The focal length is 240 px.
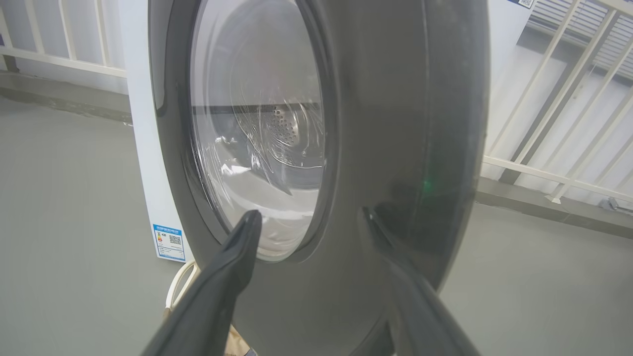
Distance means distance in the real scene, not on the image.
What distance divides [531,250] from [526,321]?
0.422 metres

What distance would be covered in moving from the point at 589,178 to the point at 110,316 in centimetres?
200.4

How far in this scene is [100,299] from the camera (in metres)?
0.504

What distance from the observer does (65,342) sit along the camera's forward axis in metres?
0.423

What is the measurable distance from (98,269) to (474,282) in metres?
1.039

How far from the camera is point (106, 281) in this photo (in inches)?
21.30

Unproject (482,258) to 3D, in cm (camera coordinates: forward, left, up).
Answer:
(86.6, -60.1, -31.1)

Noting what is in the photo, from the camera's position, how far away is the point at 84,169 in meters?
0.844

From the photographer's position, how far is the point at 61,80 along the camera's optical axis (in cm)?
115.7

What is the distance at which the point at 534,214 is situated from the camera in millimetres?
1232

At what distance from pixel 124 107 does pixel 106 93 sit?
18.1 cm

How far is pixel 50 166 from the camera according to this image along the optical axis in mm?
819

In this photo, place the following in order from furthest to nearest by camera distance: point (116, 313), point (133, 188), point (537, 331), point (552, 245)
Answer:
1. point (552, 245)
2. point (133, 188)
3. point (537, 331)
4. point (116, 313)

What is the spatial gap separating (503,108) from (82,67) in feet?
6.658

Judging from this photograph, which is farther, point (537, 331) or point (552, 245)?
point (552, 245)

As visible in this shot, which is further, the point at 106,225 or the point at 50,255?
the point at 106,225

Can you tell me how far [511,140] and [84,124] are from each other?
2124 millimetres

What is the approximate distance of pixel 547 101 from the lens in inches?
45.01

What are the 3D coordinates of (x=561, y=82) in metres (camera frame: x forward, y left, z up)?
(1.085, -1.148, 0.421)

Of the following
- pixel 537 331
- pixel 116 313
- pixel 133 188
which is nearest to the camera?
pixel 116 313

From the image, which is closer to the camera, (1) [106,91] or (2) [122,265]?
(2) [122,265]

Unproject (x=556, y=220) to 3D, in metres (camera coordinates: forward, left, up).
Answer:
(1.207, -1.234, -0.244)

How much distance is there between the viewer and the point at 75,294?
1.635 feet
